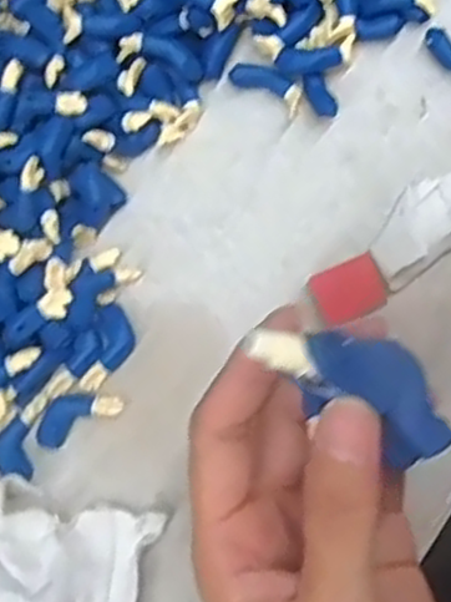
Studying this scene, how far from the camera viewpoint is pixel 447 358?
0.283 metres

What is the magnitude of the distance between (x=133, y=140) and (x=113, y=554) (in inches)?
5.20

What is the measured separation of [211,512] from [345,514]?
3.8 cm

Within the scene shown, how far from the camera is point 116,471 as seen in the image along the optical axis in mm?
289

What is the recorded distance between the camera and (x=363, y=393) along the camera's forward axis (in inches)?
8.57

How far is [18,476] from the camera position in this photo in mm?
283

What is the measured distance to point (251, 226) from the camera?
0.294m

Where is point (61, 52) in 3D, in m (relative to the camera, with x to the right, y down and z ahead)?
(-0.057, -0.085, 0.288)

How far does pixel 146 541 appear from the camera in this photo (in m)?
0.277

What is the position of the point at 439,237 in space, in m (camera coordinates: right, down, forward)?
(0.070, -0.021, 0.275)

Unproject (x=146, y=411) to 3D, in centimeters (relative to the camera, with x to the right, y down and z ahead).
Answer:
(-2.5, 3.5, 28.7)

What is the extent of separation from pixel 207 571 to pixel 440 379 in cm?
9.9

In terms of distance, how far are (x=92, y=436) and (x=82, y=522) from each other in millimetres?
26

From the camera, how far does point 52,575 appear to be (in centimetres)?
26.9

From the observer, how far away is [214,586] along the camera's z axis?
0.761ft

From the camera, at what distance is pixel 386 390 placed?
0.218m

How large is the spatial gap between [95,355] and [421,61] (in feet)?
0.501

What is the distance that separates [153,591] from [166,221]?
0.383 feet
